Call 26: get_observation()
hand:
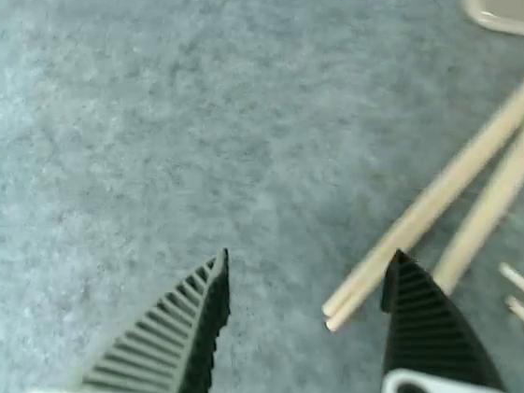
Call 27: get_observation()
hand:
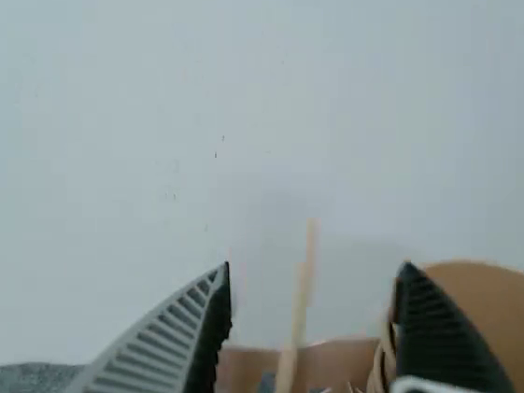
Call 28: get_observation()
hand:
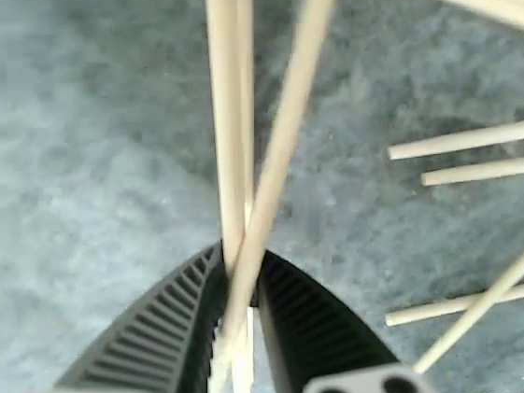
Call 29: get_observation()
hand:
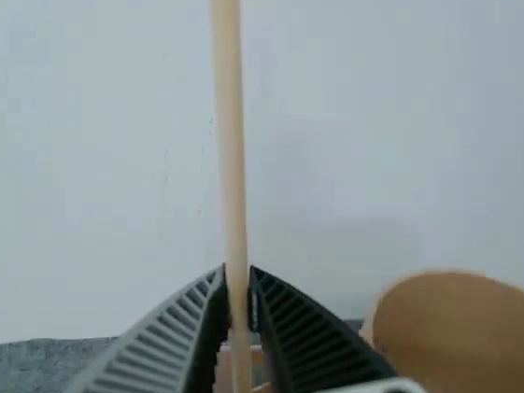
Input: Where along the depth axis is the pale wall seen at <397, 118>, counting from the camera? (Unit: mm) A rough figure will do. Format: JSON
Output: {"result_mm": 265}
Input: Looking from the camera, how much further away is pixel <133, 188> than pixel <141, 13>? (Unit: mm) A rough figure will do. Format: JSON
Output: {"result_mm": 72}
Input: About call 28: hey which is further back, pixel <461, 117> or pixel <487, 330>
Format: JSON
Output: {"result": "pixel <487, 330>"}
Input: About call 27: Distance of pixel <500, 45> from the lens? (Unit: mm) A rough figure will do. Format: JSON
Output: {"result_mm": 284}
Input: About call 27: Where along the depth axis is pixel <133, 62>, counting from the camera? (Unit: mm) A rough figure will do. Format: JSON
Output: {"result_mm": 285}
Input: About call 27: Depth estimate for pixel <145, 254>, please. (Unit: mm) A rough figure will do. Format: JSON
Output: {"result_mm": 309}
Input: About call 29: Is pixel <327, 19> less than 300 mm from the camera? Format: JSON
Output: {"result": true}
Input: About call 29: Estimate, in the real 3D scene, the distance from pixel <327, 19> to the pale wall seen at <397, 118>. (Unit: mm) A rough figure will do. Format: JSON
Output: {"result_mm": 79}
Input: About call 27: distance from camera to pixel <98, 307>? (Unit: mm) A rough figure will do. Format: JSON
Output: {"result_mm": 323}
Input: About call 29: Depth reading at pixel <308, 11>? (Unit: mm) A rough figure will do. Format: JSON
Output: {"result_mm": 220}
